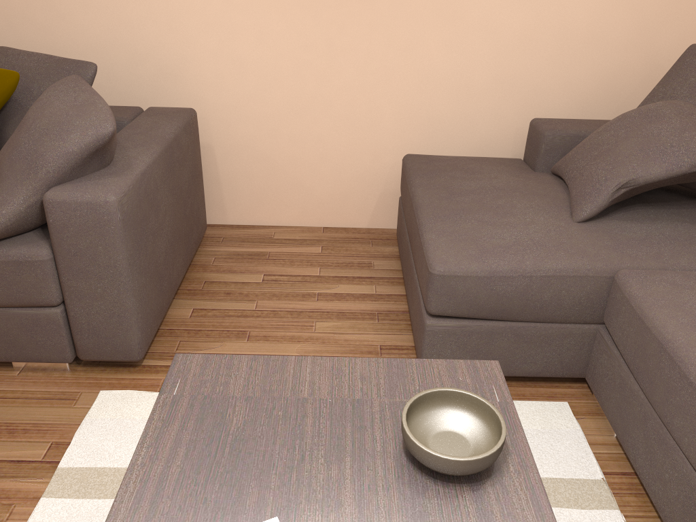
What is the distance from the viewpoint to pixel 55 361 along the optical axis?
91.9 inches

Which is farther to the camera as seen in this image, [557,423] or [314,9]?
[314,9]

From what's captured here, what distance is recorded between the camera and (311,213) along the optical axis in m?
3.62

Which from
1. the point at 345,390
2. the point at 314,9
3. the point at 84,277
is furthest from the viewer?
the point at 314,9

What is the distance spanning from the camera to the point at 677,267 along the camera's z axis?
7.02ft

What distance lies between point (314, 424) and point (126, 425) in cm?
105

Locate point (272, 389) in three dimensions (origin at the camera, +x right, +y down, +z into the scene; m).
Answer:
(-0.18, 0.31, 1.47)

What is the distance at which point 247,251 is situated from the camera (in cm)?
334

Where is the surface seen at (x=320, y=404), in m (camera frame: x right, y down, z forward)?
(-0.07, 0.34, 1.43)

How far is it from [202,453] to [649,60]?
3091 mm

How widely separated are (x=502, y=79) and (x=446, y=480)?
8.38 ft

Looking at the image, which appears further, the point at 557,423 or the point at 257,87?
the point at 257,87

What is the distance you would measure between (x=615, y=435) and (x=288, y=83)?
232 cm

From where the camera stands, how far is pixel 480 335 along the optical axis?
2256 mm

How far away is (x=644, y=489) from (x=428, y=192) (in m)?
1.41

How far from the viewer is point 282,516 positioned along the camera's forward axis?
3.77 ft

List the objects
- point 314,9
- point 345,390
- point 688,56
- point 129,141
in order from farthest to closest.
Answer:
1. point 314,9
2. point 688,56
3. point 129,141
4. point 345,390

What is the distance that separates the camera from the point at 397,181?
353 centimetres

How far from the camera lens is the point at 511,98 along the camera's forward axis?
10.8ft

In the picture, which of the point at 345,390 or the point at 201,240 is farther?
the point at 201,240

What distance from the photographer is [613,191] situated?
229 cm

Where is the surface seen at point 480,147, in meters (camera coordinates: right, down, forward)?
(0.75, -0.64, 3.43)

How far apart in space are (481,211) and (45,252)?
1650mm
